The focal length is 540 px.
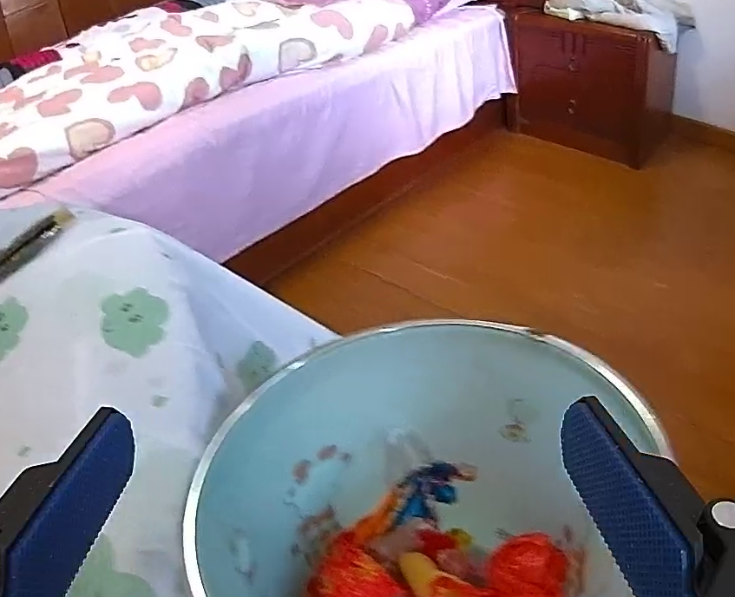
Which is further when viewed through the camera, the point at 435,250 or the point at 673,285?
the point at 435,250

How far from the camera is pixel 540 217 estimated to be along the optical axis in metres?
1.448

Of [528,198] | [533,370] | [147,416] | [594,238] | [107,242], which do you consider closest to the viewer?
[147,416]

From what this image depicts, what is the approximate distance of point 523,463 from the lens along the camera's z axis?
0.326 metres

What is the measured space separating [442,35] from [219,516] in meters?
1.545

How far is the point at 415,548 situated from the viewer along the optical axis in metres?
0.340

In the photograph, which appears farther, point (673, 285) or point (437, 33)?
point (437, 33)

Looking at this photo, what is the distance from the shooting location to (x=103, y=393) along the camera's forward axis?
256 mm

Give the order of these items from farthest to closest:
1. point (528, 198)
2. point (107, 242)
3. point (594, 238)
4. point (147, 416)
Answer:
point (528, 198) > point (594, 238) > point (107, 242) > point (147, 416)

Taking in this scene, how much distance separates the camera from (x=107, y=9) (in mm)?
2873

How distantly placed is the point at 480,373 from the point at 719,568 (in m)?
0.251

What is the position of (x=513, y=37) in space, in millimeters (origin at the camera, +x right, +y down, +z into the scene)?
(518, -895, 1660)

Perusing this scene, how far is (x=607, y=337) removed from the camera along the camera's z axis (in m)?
1.078

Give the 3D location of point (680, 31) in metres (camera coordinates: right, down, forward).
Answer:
(1.139, -0.922, 1.502)

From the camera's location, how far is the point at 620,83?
1.475 meters

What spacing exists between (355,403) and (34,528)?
0.255 metres

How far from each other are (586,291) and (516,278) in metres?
0.174

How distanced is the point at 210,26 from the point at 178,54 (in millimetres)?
342

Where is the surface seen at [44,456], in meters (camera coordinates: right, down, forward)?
(-0.159, 0.082, 0.225)

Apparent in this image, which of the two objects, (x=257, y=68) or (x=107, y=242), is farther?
(x=257, y=68)

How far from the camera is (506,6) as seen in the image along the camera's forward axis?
166.0cm

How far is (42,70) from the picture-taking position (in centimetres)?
128.0

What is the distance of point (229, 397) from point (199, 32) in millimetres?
1336
